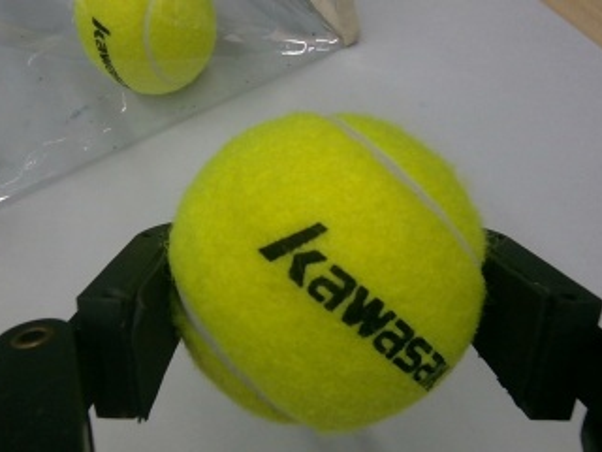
nearest to cam (the spot at column 217, row 347|the spot at column 12, row 311): the spot at column 217, row 347
closer to viewer the spot at column 143, row 351 vs the spot at column 40, row 268: the spot at column 143, row 351
distant one of the spot at column 589, row 375, the spot at column 168, row 400: the spot at column 168, row 400
distance from camera to the spot at column 537, row 159: 20.7 cm
Distance (the spot at column 537, row 159, the spot at column 168, row 400): 20.5 cm
